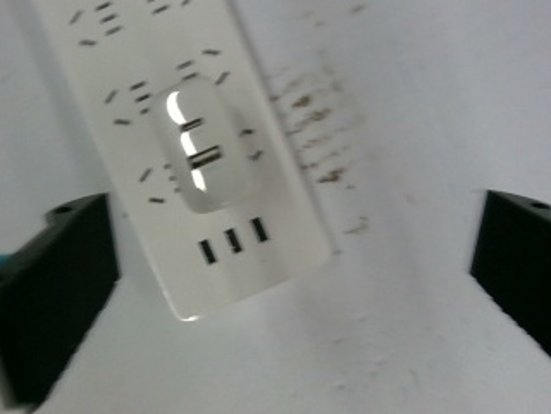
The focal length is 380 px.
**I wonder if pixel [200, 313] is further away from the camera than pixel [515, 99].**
No

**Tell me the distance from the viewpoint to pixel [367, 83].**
About 8.5in

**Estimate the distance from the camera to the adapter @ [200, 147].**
About 7.2in

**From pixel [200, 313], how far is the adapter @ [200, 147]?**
About 3.3in

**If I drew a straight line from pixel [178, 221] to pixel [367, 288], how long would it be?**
About 4.6in

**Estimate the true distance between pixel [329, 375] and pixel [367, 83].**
About 6.7in

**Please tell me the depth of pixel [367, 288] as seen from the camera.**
About 8.7in

